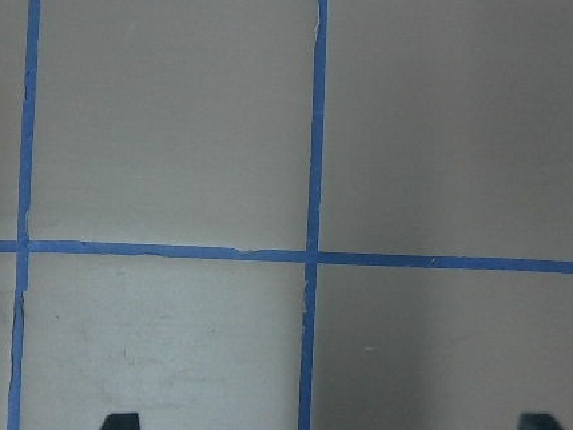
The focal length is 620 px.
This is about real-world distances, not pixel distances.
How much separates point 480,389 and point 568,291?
0.11 m

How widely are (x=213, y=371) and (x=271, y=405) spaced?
5.5cm

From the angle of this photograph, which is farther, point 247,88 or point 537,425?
point 247,88

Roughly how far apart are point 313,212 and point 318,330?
97 mm

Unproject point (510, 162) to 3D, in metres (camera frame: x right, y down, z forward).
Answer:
(0.185, -0.044, 0.512)

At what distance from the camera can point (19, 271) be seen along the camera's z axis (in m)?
0.50

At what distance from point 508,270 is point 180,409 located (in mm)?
292

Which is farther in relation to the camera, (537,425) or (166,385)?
(166,385)

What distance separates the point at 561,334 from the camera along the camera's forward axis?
0.52m

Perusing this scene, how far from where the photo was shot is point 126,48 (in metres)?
0.50

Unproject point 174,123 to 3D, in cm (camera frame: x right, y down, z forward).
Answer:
(-9.2, -7.5, 50.5)

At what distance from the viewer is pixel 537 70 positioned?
51.2 centimetres

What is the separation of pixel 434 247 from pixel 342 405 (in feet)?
0.49

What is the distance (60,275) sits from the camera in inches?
19.82

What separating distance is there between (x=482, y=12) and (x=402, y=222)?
0.610ft

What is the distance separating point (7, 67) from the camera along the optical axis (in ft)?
1.64

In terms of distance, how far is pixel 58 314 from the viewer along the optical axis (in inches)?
19.82

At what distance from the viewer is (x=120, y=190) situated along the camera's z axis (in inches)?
19.85

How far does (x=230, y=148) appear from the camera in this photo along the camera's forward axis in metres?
0.51

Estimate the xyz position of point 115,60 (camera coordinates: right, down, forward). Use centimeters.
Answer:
(-14.0, -12.7, 50.3)

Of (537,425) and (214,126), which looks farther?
(214,126)
